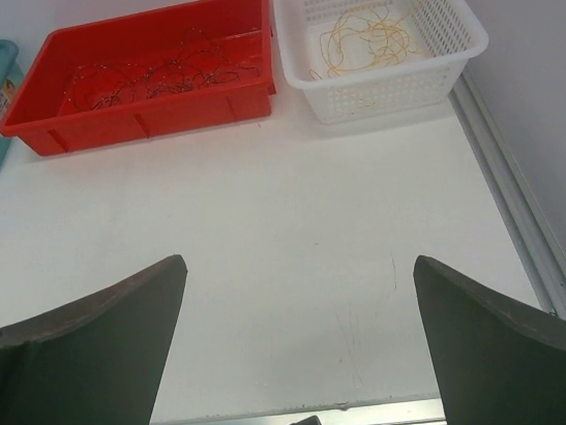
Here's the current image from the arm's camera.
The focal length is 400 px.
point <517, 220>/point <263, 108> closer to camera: point <517, 220>
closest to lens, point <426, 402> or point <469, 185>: point <426, 402>
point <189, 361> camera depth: 0.445 m
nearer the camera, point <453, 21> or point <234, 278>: point <234, 278>
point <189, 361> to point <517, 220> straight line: 0.419 m
